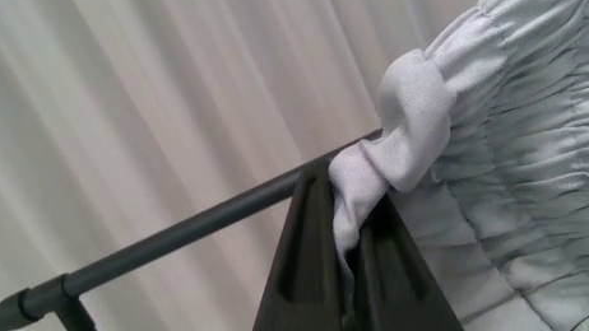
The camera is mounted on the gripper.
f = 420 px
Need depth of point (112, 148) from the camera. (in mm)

982

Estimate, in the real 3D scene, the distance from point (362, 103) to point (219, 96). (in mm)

338

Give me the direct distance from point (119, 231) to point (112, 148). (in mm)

211

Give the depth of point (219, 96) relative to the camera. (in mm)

968

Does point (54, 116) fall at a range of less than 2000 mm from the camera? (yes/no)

yes

